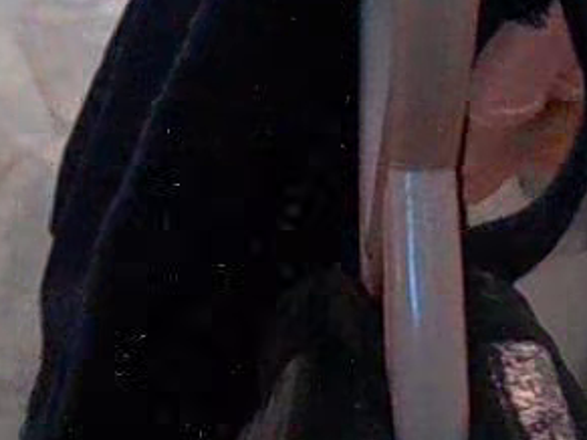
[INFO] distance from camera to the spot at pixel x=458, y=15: 7.1 cm
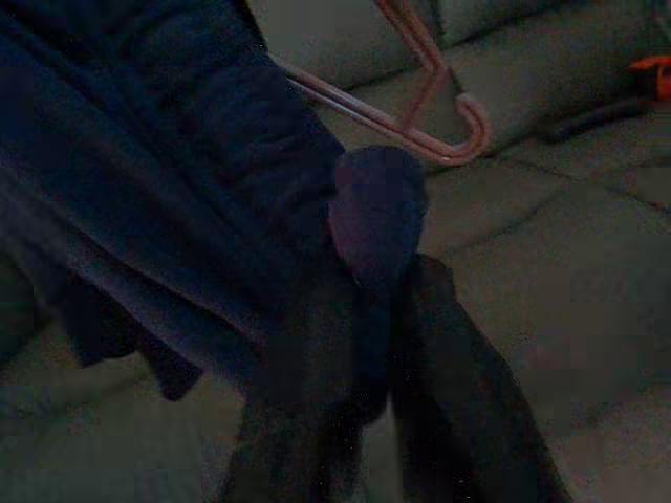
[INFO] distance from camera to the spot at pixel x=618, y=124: 85.1 cm
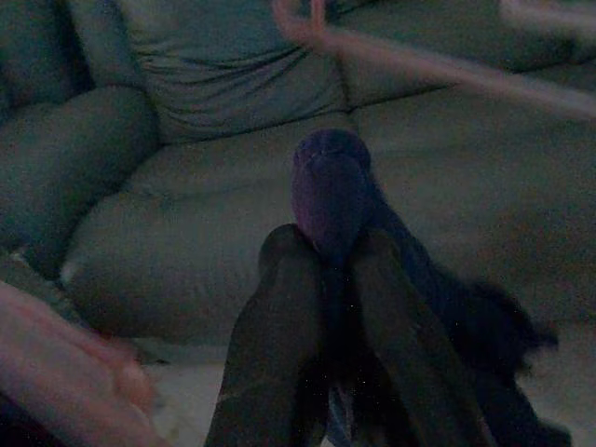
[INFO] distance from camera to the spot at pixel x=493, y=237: 52.8 cm
